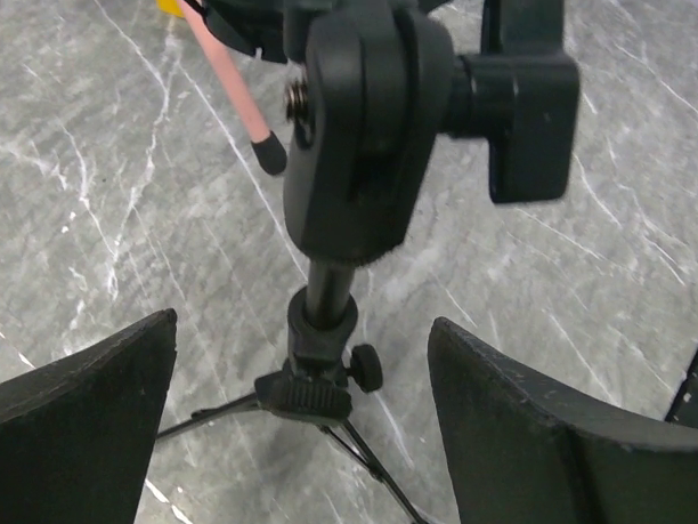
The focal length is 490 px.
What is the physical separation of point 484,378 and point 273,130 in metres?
0.296

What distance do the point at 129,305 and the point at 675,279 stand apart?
36.0cm

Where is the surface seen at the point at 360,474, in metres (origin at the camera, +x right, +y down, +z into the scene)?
(0.006, 0.116, 0.268)

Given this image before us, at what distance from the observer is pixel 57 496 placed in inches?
3.13

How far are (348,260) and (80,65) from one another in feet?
1.243

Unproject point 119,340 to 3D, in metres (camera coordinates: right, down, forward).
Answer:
(-0.055, 0.019, 0.113)

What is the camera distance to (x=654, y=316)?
332 mm

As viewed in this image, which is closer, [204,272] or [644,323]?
[204,272]

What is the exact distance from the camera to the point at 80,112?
1.131 ft

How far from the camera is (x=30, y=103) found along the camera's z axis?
0.343m

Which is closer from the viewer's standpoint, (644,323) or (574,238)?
(644,323)

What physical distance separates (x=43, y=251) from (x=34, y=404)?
264mm

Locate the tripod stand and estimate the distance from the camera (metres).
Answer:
[358, 138], 0.063 metres

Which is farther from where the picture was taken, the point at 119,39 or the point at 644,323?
the point at 119,39

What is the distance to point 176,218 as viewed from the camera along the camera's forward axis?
31.9 centimetres

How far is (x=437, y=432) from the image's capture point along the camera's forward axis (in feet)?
0.928

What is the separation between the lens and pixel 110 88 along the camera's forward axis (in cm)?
35.7

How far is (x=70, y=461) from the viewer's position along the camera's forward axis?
84 mm
